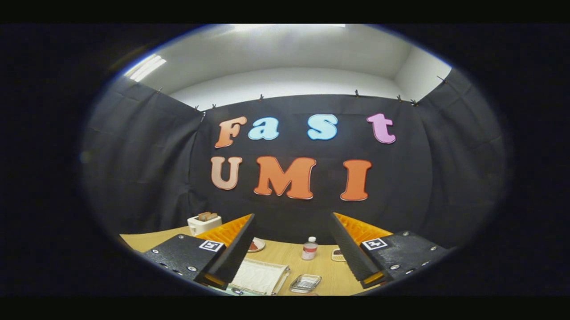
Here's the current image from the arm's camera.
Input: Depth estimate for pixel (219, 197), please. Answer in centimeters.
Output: Approx. 86.2 centimeters
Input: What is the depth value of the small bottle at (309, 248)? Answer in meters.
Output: Approx. 0.586 meters
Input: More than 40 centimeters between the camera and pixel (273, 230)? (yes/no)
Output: Yes
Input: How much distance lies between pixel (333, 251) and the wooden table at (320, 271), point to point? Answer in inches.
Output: Approx. 6.7 inches
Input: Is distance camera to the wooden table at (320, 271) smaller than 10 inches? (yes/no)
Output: No
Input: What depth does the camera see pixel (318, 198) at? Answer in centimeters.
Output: Approx. 70.8 centimeters
